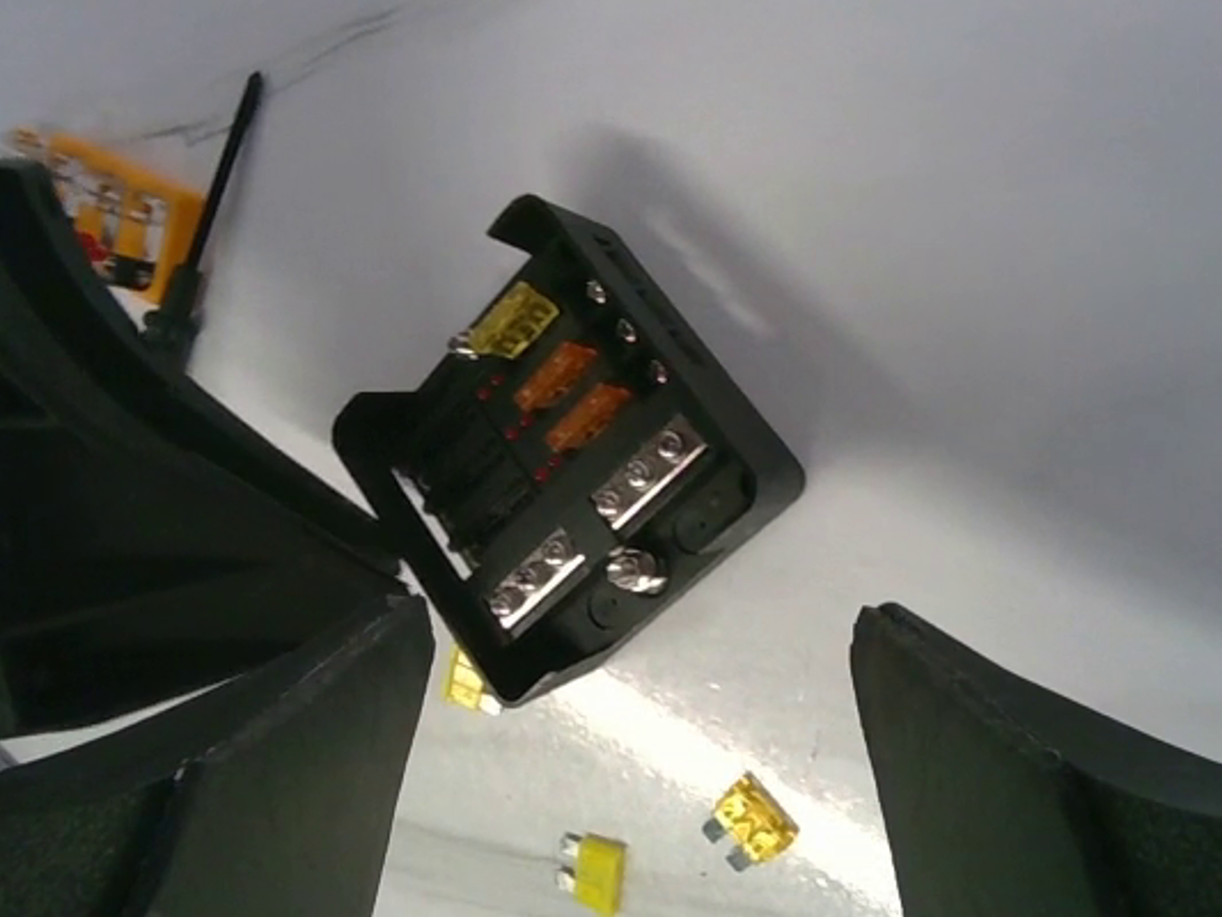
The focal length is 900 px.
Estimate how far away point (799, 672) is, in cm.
21.2
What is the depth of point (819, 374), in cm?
20.4
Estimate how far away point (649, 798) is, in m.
0.234
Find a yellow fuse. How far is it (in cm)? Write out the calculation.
Location: (760, 826)
Edge pixels: (723, 798), (772, 855)
Apparent span = sqrt((772 - 723)**2 + (855 - 798)**2) = 75 px
Real span ~ 1.8 cm
Distance from the camera = focal length * real span / apparent span = 900 * 1.8 / 75 = 21.6 cm
